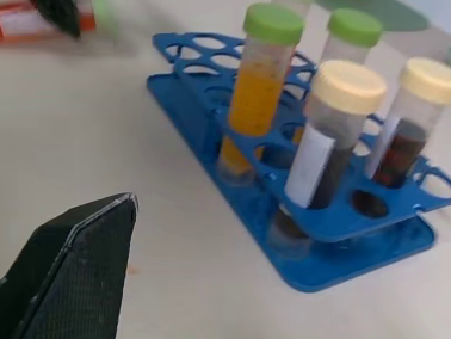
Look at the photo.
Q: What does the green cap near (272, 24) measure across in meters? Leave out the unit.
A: 0.033
